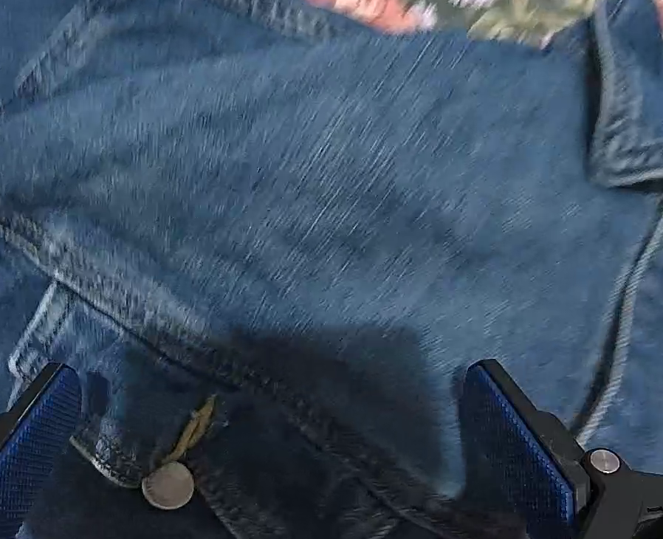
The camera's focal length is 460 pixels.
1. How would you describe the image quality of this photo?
The image is somewhat soft and grainy, with a dark shadow across the lower part.
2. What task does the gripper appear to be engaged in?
The gripper appears to be positioned over a blue denim garment in order to handle it.
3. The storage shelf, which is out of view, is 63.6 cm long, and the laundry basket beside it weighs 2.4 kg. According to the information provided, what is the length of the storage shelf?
63.6 cm
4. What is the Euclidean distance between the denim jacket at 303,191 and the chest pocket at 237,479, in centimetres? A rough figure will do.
9 centimetres
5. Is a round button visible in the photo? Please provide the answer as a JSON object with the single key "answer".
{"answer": "yes"}
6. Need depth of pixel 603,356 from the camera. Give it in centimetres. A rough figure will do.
12 centimetres
